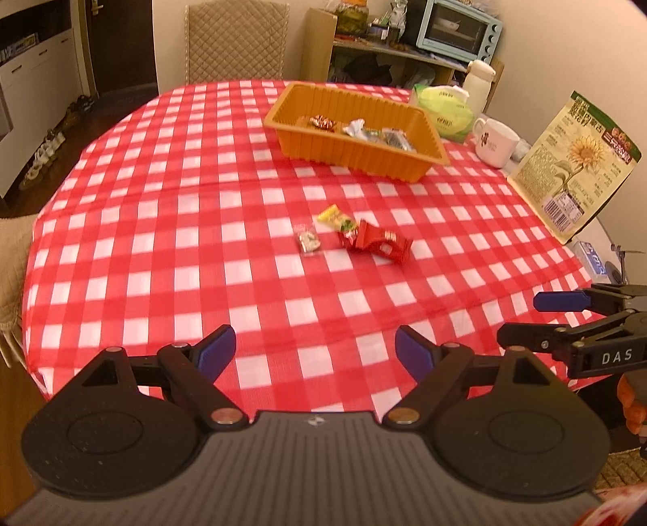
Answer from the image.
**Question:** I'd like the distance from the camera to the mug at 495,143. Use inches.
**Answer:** The camera is 19.8 in from the mug at 495,143.

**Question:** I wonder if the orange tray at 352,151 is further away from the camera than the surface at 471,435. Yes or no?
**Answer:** Yes.

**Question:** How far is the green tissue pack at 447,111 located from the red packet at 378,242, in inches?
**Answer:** Roughly 16.1 in.

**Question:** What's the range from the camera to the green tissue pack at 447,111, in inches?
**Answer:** The depth is 21.0 in.

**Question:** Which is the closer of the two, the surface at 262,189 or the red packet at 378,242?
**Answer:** It's the red packet at 378,242.

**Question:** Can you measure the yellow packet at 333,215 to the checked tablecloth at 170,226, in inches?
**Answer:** Just about 7.8 in.

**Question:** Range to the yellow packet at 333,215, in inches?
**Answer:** The yellow packet at 333,215 sits about 14.4 in away.

